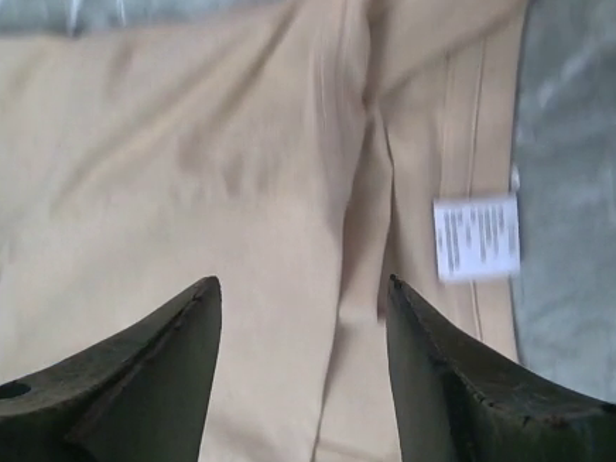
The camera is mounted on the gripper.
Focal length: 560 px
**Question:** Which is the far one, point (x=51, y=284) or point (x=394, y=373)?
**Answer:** point (x=51, y=284)

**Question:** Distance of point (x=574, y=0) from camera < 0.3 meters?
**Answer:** Yes

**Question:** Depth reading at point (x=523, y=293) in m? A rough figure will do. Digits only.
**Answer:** 0.22

